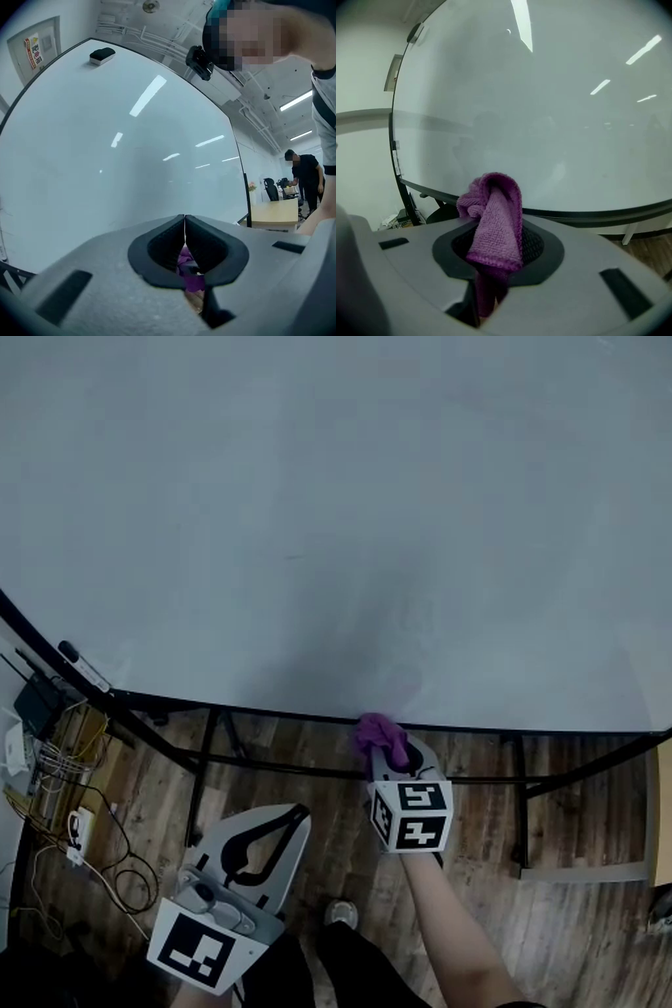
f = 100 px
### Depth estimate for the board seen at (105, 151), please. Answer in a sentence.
Its depth is about 0.22 m.

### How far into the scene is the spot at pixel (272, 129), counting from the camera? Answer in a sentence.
I'd estimate 2.97 m.

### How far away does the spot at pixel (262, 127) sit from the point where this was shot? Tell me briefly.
Close to 2.15 m.

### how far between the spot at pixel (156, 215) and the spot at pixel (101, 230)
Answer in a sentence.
It's about 0.13 m.

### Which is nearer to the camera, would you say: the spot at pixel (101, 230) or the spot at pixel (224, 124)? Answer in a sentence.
The spot at pixel (101, 230) is nearer the lens.

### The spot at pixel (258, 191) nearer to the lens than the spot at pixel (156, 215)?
No

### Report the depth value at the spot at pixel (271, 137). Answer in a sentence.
The depth is 2.49 m.

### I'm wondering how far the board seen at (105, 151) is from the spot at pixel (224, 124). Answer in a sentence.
That's roughly 0.79 m.

